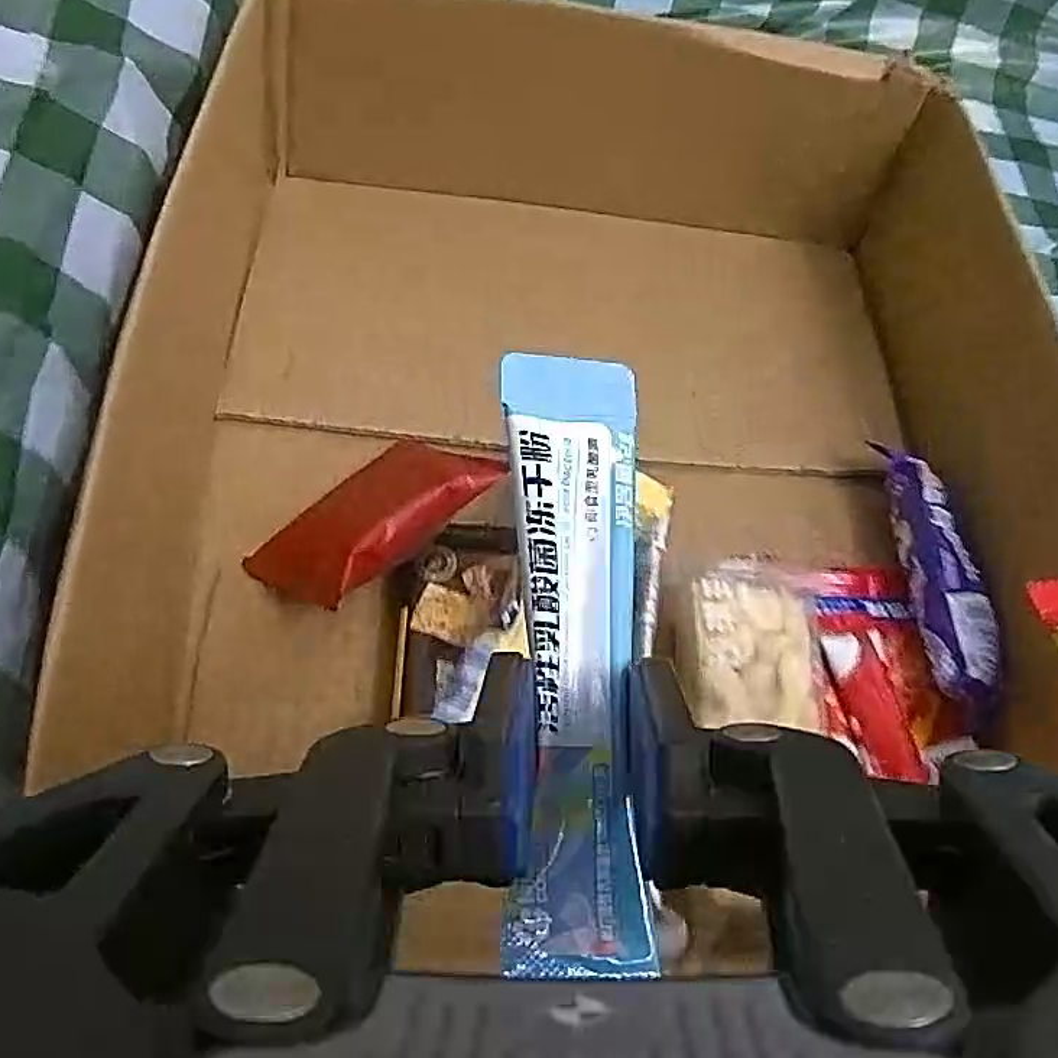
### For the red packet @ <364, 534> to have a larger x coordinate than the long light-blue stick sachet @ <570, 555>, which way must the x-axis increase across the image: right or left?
left

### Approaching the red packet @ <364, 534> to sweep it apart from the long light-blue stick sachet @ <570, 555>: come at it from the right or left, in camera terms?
right

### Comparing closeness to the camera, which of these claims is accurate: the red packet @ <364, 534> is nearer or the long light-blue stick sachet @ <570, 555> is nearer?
the long light-blue stick sachet is nearer

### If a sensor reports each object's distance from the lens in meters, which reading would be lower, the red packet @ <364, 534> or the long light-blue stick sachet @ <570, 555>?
the long light-blue stick sachet

